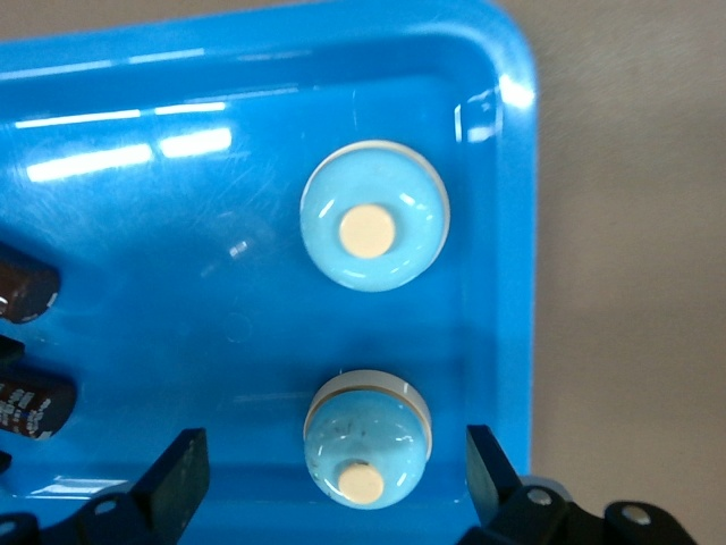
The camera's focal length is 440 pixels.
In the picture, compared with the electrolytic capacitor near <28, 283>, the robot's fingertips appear lower.
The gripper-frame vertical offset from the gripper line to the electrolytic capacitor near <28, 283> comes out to 50 mm up.
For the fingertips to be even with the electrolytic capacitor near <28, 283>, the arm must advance 48 mm.
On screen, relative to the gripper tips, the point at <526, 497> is lower.
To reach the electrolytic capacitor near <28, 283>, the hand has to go left.
